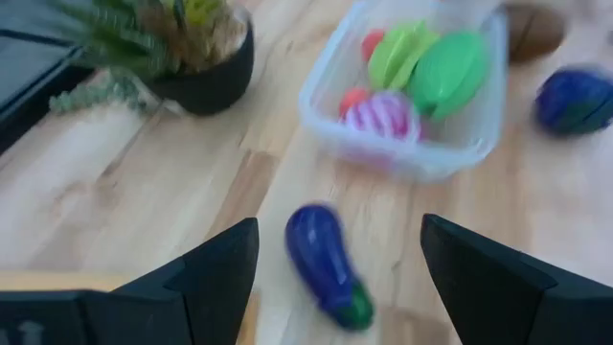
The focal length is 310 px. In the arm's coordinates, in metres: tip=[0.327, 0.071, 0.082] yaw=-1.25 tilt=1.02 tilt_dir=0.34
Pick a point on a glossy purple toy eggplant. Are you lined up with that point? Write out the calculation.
Glossy purple toy eggplant: pixel (326, 264)
Where the gripper would land if lowered straight down: (333, 291)
Gap right in the image: about -0.003 m
Gap up in the image: about 0.013 m
Image right, in the arm's axes = (cos(yaw), sin(yaw)) = (cos(-1.25), sin(-1.25)) = (0.315, -0.949)
Image up, in the arm's axes = (-sin(yaw), cos(yaw)) = (0.949, 0.315)
Move = gap right * image right + gap up * image up = -0.003 * (0.315, -0.949) + 0.013 * (0.949, 0.315) = (0.011, 0.007) m
Target = tip + move = (0.327, 0.071) + (0.011, 0.007) = (0.338, 0.078) m
Distance to move = sqrt(0.011^2 + 0.007^2) = 0.013 m
Lined up (within 0.02 m)? 0.013 < 0.02, so yes
